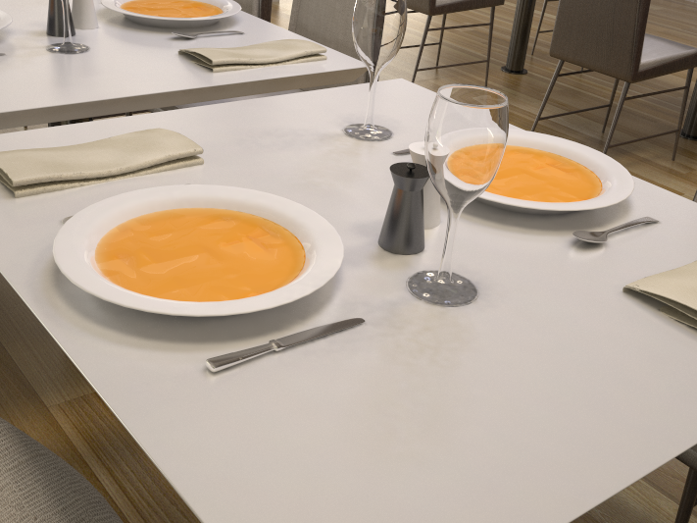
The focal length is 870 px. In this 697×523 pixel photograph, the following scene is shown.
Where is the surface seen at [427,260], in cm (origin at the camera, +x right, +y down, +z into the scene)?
(10, 0, 106)

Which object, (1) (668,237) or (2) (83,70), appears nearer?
(1) (668,237)

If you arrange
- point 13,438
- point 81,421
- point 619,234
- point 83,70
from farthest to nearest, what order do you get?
1. point 81,421
2. point 83,70
3. point 619,234
4. point 13,438

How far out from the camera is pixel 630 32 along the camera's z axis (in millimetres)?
3219

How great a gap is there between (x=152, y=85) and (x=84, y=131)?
0.27 meters

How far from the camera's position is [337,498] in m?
0.68

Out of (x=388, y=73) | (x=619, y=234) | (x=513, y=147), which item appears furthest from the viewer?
(x=388, y=73)

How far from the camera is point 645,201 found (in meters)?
1.29

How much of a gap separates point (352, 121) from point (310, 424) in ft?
2.73

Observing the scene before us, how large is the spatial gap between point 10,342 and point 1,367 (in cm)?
10

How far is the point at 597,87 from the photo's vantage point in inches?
185

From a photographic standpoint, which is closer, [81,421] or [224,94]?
[224,94]

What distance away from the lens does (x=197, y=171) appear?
1.24 meters

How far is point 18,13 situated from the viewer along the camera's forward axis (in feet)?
6.43

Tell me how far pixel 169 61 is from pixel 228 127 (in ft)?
1.28

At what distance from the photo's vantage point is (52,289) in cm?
92

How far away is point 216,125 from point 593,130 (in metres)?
2.98

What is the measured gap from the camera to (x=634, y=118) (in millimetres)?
4263

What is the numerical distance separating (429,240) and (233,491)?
1.68ft

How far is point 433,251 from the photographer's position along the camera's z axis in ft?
3.55

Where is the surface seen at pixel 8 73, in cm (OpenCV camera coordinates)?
(-61, -34, 157)

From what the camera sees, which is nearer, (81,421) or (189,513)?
(189,513)

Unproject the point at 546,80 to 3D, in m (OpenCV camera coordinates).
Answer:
(1.08, -0.98, 4.73)
